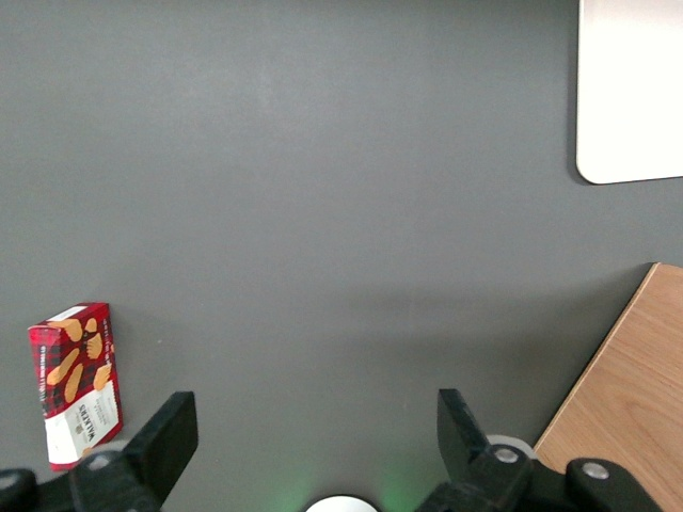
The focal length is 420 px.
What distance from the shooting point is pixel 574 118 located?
552 mm

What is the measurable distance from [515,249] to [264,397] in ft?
1.448

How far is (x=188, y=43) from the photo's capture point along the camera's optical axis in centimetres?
53.8

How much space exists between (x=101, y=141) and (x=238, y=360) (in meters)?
0.367

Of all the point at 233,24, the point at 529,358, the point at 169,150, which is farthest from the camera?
the point at 529,358

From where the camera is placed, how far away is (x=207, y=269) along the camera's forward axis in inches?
23.80

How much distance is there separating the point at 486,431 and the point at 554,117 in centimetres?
48.0

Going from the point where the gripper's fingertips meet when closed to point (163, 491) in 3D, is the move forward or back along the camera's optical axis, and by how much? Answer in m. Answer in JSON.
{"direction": "back", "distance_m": 0.044}

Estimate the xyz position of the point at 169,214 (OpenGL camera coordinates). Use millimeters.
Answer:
(-250, 67, -588)

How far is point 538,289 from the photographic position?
60.4 cm

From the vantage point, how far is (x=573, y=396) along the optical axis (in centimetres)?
62.2

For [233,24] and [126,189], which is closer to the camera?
[233,24]

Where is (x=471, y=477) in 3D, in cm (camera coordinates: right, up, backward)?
(3.0, -5.0, -9.6)

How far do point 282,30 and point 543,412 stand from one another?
2.222ft

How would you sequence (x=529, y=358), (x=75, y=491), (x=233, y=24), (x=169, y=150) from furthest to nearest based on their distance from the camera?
(x=529, y=358), (x=169, y=150), (x=233, y=24), (x=75, y=491)

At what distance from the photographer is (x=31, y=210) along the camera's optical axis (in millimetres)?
590

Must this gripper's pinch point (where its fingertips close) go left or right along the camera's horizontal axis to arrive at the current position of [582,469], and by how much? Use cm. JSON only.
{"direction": "right", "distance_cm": 6.7}

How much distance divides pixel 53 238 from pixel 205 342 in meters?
0.266

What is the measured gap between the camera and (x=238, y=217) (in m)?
0.587

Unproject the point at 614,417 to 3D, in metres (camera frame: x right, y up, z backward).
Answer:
(0.352, -0.204, -0.537)

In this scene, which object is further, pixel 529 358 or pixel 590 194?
pixel 529 358

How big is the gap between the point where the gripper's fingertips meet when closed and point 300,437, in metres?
0.554

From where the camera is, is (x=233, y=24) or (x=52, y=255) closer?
(x=233, y=24)

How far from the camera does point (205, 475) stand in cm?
68.2

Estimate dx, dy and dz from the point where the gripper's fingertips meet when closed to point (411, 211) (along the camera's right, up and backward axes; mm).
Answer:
(106, 122, -418)

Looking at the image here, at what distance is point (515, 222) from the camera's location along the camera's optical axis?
583 mm

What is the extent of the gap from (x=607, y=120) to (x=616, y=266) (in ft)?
0.674
